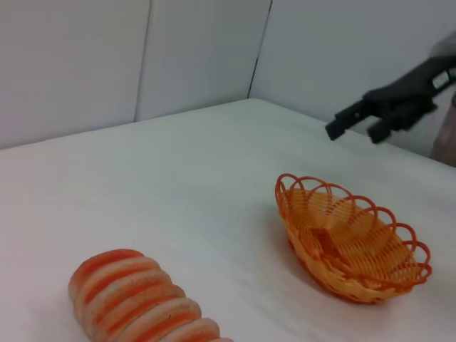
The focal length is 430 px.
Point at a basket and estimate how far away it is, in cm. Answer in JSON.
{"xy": [344, 239], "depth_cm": 42.3}
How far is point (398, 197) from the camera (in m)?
0.581
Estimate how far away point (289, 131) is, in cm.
75.3
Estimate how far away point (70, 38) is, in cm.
47.6
